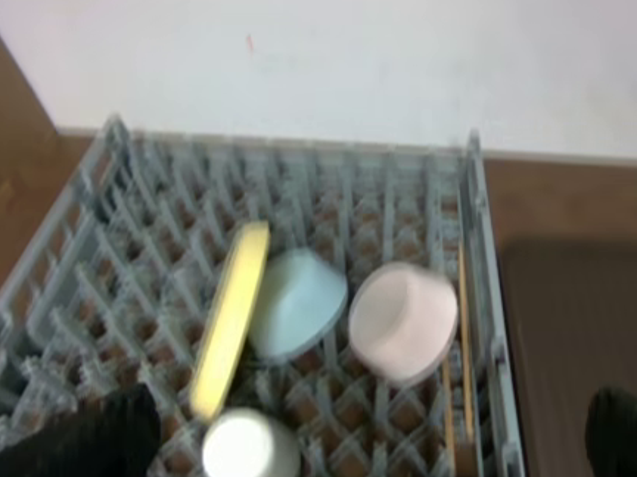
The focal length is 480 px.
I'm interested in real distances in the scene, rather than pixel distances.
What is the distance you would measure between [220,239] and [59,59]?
1.206 feet

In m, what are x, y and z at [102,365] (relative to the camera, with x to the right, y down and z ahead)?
(-0.228, 0.136, 0.532)

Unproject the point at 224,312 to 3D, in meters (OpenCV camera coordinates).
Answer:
(-0.070, 0.057, 0.373)

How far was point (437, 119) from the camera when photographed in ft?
2.295

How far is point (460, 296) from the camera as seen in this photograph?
0.550 metres

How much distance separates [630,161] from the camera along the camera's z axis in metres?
0.697

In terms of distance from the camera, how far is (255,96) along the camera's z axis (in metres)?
0.717

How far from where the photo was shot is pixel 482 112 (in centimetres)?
67.9

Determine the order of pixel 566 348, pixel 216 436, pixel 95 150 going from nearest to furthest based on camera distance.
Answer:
pixel 216 436 < pixel 566 348 < pixel 95 150

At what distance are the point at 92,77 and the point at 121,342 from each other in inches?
16.28

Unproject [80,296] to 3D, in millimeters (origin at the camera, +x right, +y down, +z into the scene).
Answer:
(-277, 69, 589)

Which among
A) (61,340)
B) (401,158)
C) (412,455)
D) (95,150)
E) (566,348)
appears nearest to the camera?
(412,455)

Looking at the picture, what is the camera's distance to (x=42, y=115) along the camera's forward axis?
793 millimetres

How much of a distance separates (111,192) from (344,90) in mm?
344

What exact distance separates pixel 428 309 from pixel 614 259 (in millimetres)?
320

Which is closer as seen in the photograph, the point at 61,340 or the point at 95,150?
the point at 61,340

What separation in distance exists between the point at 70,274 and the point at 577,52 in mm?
682

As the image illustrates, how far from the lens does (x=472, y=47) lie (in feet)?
1.995

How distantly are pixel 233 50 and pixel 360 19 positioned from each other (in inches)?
7.08

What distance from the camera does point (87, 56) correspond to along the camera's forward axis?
0.711 metres

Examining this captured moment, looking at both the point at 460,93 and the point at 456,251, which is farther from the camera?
the point at 460,93

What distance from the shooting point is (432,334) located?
1.405ft

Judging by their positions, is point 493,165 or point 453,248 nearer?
point 453,248
